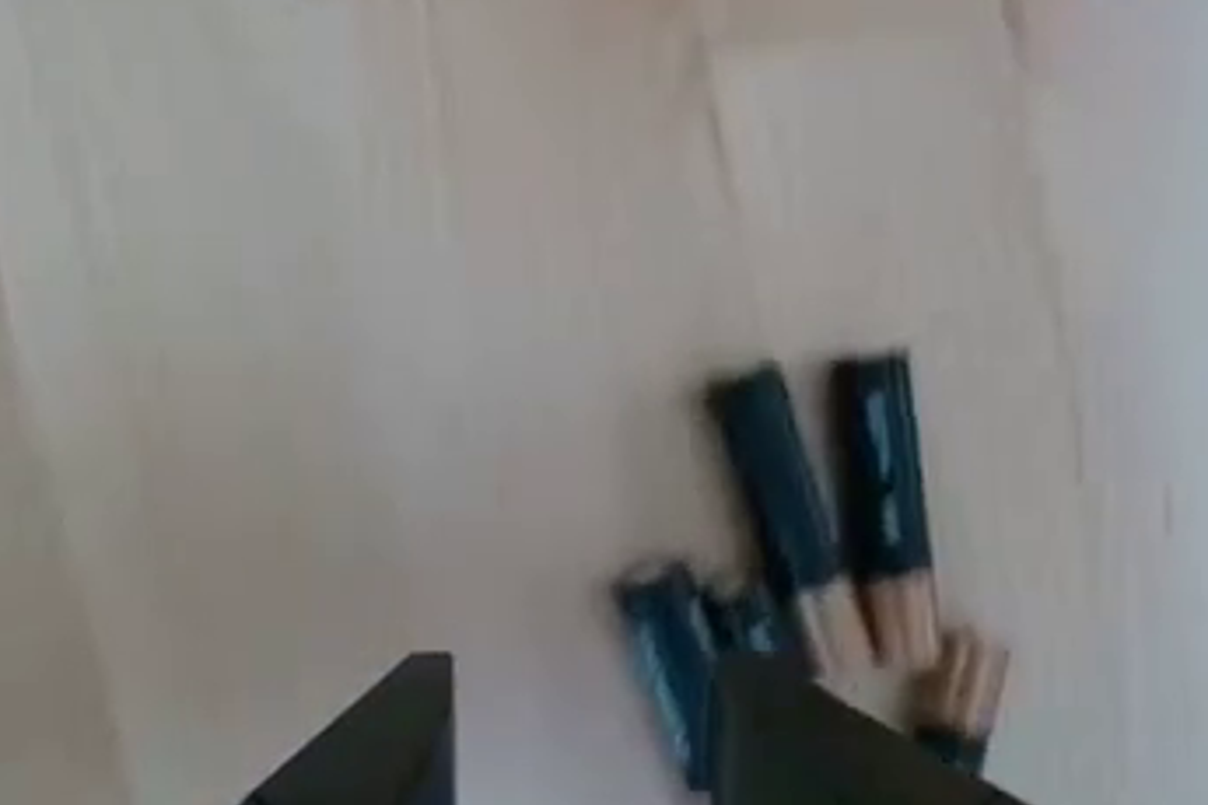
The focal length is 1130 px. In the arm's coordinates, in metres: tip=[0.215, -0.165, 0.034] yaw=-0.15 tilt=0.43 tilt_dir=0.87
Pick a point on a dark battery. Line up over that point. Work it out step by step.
Dark battery: pixel (656, 593)
Where the gripper would land: (468, 664)
Error right in the picture ≈ 0.024 m
Error up in the picture ≈ 0.010 m
Picture right, in the arm's axes = (cos(yaw), sin(yaw)) = (cos(-0.15), sin(-0.15)) = (0.989, -0.149)
Picture up, in the arm's axes = (-sin(yaw), cos(yaw)) = (0.149, 0.989)
Move = error right × picture right + error up × picture up = 0.024 × (0.989, -0.149) + 0.010 × (0.149, 0.989) = (0.025, 0.006) m
Target = tip + move = (0.215, -0.165) + (0.025, 0.006) = (0.240, -0.159) m
Length of the move = √(0.025² + 0.006²) = 0.026 m
Already lined up (within 0.02 m)? 0.026 ≥ 0.02, so no
